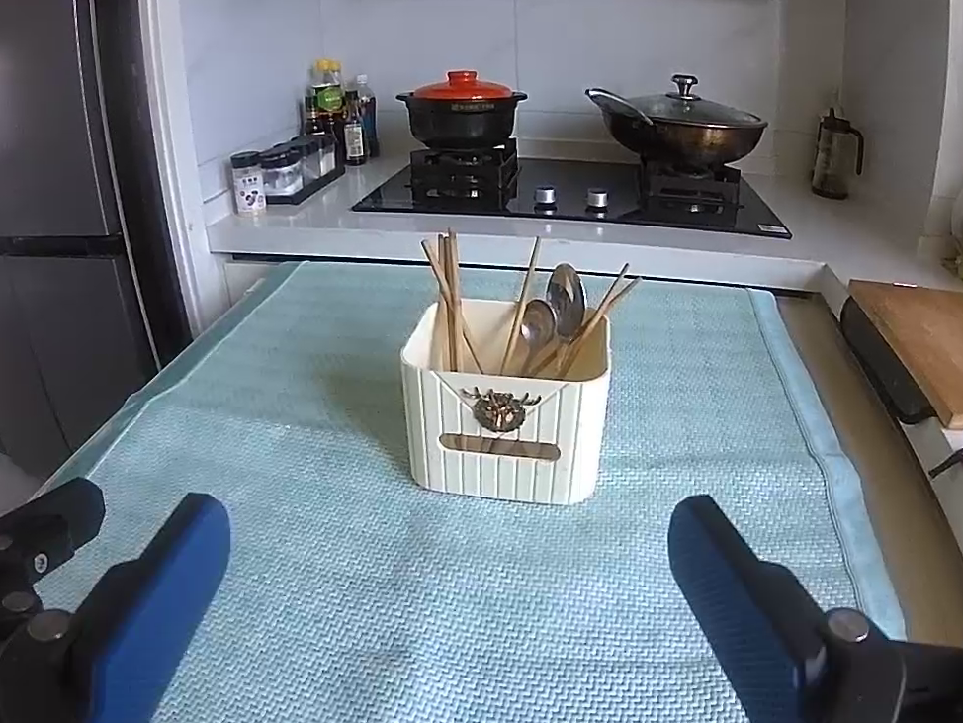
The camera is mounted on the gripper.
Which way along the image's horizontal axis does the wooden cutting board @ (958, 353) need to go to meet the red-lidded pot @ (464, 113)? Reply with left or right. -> left
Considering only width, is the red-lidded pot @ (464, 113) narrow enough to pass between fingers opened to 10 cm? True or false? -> false
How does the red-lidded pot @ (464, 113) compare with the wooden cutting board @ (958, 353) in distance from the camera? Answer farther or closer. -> farther
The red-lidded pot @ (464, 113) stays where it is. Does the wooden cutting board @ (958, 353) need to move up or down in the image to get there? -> up
